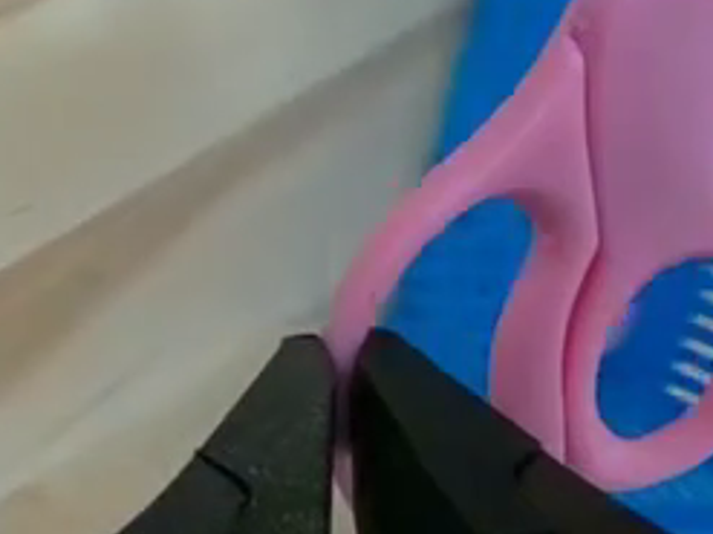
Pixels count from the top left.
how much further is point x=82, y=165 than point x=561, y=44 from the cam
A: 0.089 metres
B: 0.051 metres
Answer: A
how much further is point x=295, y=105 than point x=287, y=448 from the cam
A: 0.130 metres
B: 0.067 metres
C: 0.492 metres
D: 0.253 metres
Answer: A
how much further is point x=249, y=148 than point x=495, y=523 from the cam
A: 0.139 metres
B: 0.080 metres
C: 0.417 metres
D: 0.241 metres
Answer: A
